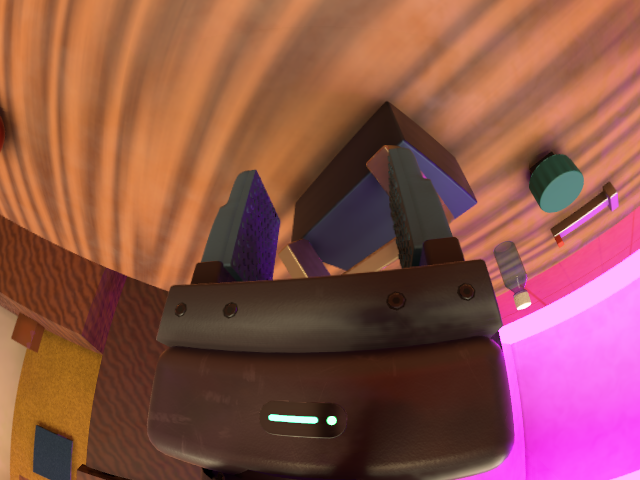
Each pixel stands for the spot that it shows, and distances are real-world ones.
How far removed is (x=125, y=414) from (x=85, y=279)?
0.51 metres

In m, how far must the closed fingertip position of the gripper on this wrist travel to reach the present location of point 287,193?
0.15

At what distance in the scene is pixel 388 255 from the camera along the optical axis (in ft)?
0.52

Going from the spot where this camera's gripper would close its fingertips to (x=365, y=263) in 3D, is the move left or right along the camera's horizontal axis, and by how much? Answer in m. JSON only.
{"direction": "right", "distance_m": 0.025}

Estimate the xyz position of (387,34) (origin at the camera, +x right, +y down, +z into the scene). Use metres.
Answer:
(0.046, -0.139, 0.143)

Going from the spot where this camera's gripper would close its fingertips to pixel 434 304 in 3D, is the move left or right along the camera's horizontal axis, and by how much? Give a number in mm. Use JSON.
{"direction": "right", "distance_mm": 23}

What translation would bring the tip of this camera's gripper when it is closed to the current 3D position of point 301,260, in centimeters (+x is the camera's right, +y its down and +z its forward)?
(-1.8, 4.1, 8.5)

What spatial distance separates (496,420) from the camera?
0.04 meters

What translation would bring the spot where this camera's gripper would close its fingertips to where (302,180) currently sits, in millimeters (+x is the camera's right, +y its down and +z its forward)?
(-20, -32, 125)

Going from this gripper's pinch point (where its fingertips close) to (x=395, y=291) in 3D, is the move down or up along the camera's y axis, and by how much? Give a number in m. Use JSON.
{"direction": "down", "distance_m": 0.037}

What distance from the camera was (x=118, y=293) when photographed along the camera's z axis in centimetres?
114.1

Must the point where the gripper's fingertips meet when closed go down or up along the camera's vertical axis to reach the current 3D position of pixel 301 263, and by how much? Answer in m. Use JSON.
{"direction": "down", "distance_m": 0.043}

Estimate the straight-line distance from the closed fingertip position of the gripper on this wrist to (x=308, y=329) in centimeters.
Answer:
8.1

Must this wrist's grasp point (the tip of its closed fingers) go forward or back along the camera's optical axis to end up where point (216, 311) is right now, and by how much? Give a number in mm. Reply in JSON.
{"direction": "back", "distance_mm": 59}

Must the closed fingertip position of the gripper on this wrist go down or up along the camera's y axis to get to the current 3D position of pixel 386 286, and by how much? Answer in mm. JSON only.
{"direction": "down", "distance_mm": 36}

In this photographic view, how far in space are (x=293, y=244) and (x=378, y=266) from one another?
8.0 cm

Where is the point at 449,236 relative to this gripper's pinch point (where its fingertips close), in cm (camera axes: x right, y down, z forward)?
(3.6, 2.4, -5.2)

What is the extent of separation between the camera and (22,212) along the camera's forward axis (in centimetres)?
28.0

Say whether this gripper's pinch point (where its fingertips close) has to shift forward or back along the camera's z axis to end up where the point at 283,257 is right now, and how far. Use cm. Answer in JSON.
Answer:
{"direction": "forward", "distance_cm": 9.2}

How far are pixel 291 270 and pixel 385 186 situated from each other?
0.11 meters
